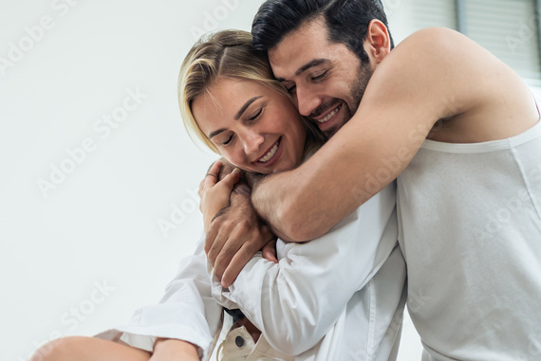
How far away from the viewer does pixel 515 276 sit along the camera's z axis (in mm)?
1035

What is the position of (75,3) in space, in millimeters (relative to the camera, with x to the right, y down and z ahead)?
(-847, -772, 3322)

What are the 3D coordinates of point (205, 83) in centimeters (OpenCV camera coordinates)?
(-13, -19, 152)

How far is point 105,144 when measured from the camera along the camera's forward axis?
3203 millimetres

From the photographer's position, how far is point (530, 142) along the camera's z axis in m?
1.12

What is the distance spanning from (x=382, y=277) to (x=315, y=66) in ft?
1.43

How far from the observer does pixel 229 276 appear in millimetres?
1262

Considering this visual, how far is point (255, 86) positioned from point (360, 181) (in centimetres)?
46

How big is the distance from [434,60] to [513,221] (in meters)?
0.28

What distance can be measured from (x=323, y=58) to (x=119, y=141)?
76.0 inches

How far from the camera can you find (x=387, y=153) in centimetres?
111

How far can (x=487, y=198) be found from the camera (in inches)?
43.0

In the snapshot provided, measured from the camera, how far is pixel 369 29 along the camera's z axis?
1.51 meters

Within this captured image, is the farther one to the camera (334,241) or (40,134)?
(40,134)

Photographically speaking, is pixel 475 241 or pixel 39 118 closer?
pixel 475 241

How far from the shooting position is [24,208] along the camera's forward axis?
3057 millimetres

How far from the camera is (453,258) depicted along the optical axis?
3.58ft

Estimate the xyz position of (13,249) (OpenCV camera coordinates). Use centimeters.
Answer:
(-101, 27, 301)

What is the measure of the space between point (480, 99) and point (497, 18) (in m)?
2.83

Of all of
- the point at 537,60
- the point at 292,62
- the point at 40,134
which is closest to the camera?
the point at 292,62

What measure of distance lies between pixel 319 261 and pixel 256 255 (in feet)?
0.62

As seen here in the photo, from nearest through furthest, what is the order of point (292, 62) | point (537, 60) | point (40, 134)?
point (292, 62) < point (40, 134) < point (537, 60)

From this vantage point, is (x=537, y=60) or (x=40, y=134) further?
(x=537, y=60)
